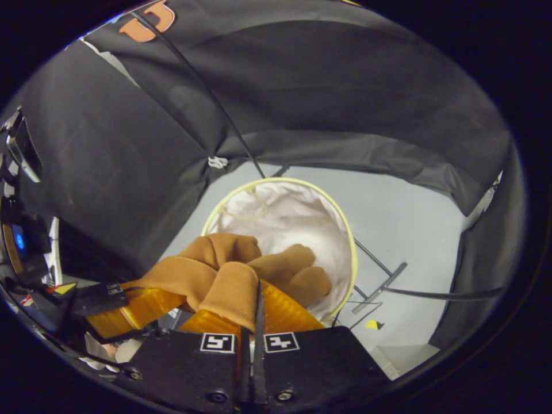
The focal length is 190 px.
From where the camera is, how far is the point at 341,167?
91.5 cm

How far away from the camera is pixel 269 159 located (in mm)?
1050

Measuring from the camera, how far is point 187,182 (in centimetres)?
98.9

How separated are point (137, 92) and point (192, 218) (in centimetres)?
80.8

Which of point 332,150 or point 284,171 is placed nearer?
point 332,150

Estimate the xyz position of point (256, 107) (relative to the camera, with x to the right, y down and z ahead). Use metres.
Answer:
(-0.073, -0.509, 0.724)

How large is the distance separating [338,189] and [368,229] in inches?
10.47

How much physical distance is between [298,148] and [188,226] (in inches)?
30.36

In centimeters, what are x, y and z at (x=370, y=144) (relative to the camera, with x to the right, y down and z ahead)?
(46.8, -34.1, 76.7)

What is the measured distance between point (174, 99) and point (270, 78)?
45.0 centimetres

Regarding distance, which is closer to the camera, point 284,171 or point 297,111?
point 297,111

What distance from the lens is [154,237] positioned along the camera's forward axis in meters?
1.003

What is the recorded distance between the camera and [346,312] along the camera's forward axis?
509 millimetres

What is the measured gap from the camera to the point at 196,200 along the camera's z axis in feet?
3.261

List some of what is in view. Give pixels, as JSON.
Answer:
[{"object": "grey floor", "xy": [416, 230]}]

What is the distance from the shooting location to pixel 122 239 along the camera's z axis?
0.906 m

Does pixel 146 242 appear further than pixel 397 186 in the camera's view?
Yes

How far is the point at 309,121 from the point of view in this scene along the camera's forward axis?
2.454 feet
